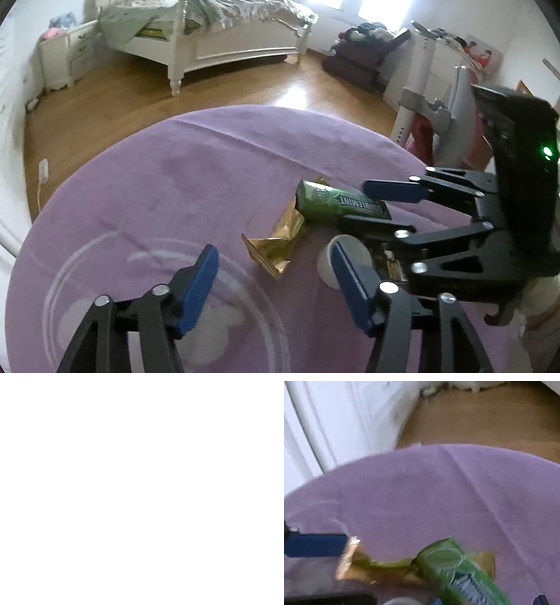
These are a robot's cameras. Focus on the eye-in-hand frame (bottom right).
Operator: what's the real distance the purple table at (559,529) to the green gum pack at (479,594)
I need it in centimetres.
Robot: 9.2
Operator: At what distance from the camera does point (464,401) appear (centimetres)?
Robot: 212.3
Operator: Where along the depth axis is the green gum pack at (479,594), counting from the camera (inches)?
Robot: 4.5
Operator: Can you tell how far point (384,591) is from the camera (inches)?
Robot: 6.3
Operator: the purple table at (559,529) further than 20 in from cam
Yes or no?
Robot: No
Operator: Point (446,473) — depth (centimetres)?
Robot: 24.2
